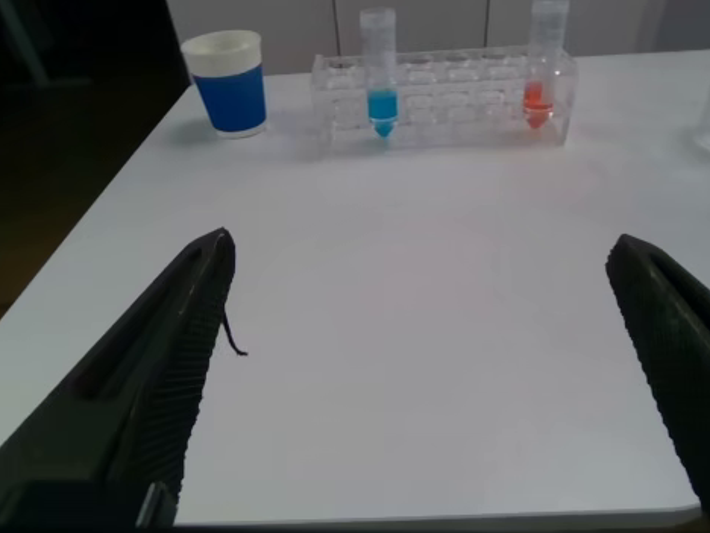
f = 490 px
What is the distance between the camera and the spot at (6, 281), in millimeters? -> 1646 mm
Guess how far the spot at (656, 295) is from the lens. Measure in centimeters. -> 9.1 cm
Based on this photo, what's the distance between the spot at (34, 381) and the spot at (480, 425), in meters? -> 0.257 m
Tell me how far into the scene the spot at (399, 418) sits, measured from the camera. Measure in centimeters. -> 25.3 cm
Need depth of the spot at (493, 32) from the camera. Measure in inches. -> 50.3 in
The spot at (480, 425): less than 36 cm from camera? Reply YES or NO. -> YES
